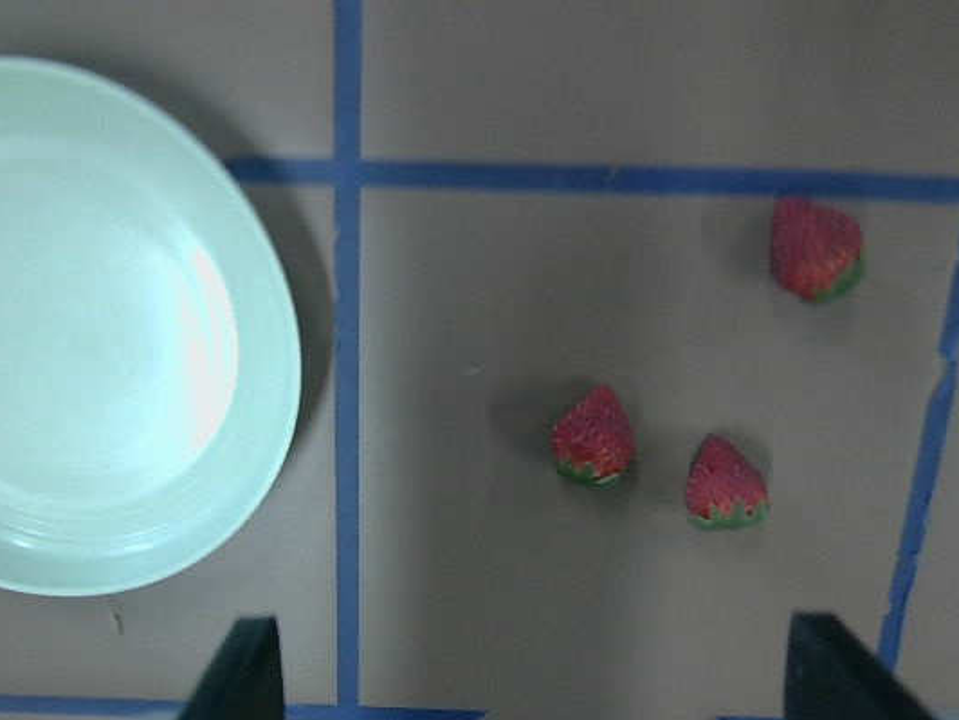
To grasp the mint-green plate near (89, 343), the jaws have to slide left.
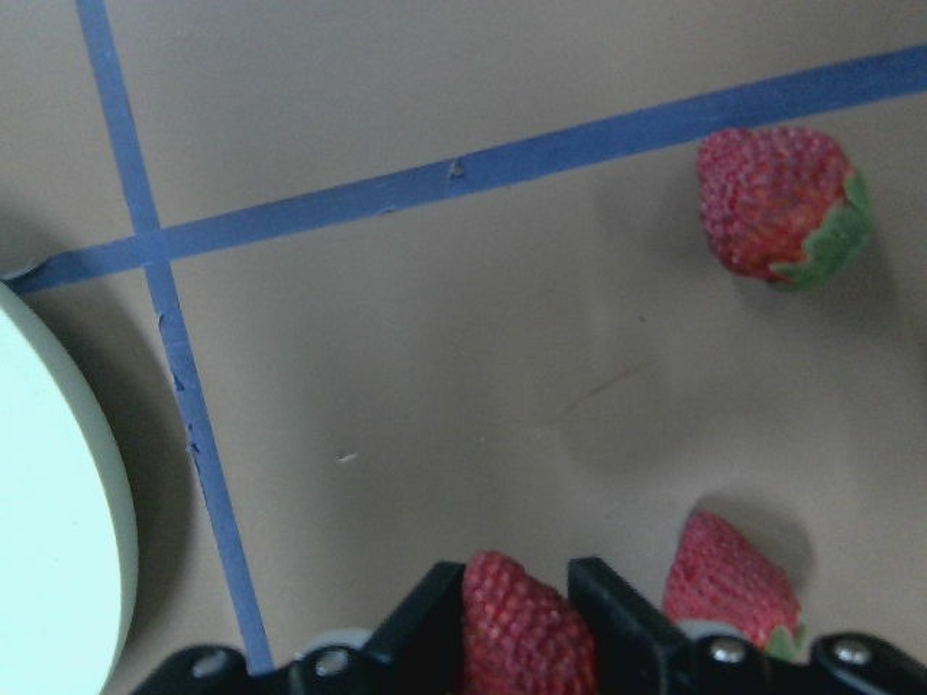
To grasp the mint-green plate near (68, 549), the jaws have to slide left.
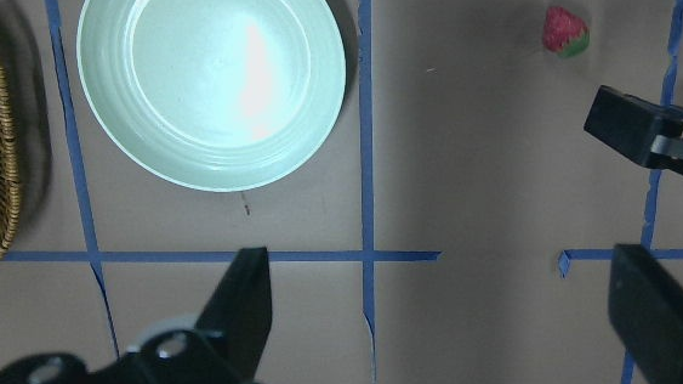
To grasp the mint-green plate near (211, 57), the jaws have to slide left.
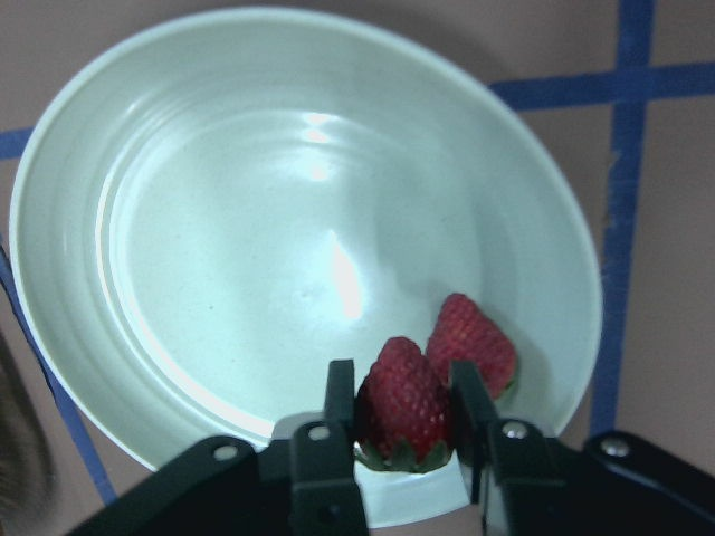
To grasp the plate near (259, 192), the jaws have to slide left.
